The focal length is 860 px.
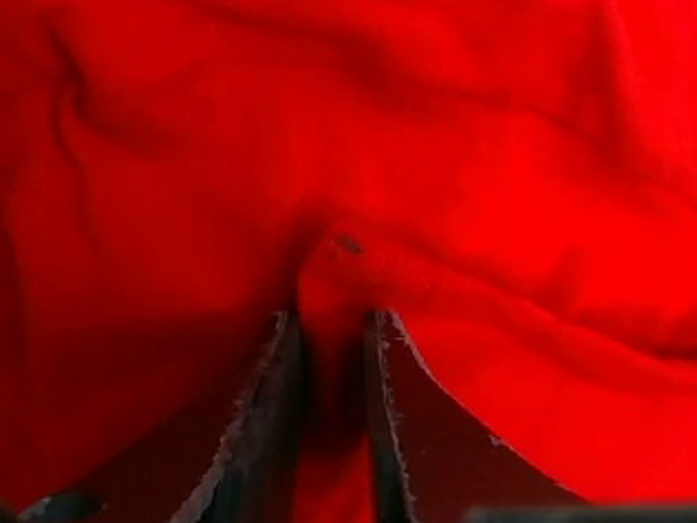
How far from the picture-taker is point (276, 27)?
13.4cm

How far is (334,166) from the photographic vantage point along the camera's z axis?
143mm

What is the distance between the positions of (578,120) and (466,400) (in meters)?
0.060

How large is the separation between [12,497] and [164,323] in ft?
0.113

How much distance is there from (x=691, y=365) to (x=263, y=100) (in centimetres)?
12.4

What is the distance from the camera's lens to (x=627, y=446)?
0.203 metres

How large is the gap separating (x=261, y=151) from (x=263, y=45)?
0.055ft

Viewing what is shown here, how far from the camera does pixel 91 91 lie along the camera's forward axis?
123mm

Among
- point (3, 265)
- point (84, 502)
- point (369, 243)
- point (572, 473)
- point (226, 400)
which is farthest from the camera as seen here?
point (572, 473)

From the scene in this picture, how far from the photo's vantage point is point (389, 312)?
0.476 feet

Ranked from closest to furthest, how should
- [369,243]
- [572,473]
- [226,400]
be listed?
[226,400], [369,243], [572,473]

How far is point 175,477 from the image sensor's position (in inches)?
3.25

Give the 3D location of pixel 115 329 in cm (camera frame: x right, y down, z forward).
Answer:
(-3.5, 1.0, 13.3)

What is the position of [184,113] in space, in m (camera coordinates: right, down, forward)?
(-0.025, -0.022, 0.129)

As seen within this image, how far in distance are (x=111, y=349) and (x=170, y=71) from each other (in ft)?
0.142

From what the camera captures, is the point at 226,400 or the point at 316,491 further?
the point at 316,491

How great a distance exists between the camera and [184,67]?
0.129m

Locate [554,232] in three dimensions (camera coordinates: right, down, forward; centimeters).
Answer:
(4.1, -0.6, 17.1)

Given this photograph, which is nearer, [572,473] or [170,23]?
[170,23]

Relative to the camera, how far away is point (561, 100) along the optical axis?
6.37 inches

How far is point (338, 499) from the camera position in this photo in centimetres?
15.6

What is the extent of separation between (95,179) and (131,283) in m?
0.016
